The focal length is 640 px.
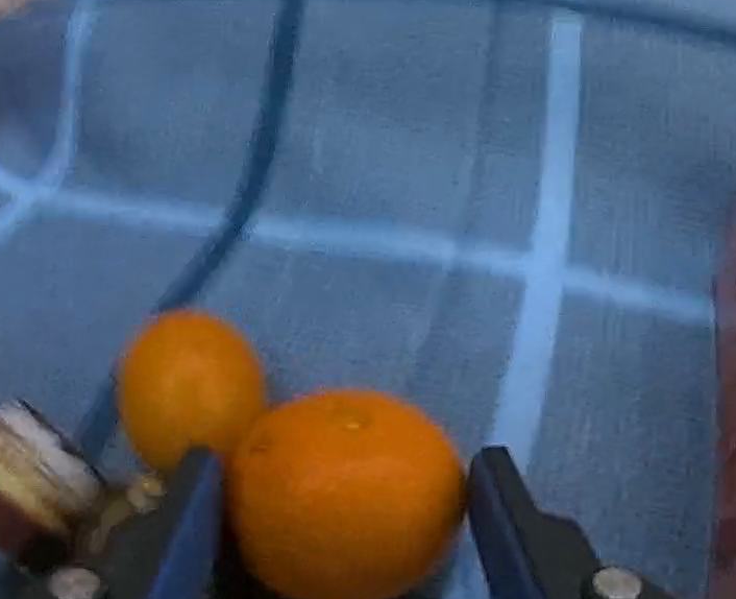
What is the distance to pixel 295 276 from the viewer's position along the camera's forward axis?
0.193 m

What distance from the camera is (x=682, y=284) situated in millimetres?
177

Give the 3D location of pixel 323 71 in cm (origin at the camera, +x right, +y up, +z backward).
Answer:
(-1.6, 8.3, -22.3)

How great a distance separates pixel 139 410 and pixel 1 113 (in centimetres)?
23.5

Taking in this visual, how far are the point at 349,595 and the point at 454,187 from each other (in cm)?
13.6

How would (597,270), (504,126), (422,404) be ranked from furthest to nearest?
(504,126)
(597,270)
(422,404)

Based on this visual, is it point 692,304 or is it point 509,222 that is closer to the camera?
point 692,304

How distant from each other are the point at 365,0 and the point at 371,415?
0.169 meters

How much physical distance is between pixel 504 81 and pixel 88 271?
6.16 inches

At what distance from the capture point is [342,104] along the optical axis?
220mm

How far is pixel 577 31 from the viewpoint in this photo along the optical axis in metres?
0.198

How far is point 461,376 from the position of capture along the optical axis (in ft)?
0.526

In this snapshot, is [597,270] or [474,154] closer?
[597,270]

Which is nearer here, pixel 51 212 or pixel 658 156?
pixel 658 156

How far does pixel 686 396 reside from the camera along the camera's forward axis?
151 millimetres

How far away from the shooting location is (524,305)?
0.569 ft

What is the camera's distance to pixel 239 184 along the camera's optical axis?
0.224 m

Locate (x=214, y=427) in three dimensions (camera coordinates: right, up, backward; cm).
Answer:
(-3.1, -2.6, -12.7)

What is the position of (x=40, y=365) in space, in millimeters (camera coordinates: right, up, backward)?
(-99, -20, -176)

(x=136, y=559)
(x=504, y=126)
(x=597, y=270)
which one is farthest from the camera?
(x=504, y=126)

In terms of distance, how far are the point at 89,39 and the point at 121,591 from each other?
252 millimetres

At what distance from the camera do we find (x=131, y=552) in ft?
0.270

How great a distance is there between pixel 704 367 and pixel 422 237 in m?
0.092
